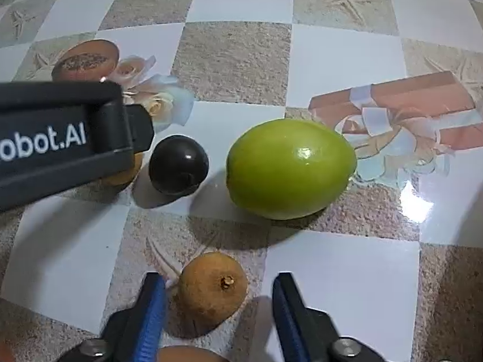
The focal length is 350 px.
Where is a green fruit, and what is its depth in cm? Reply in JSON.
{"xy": [291, 168], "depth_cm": 11.9}
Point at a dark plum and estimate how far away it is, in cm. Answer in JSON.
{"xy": [179, 165], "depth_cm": 14.6}
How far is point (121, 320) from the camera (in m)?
0.096
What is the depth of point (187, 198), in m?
0.159
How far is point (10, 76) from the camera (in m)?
0.223
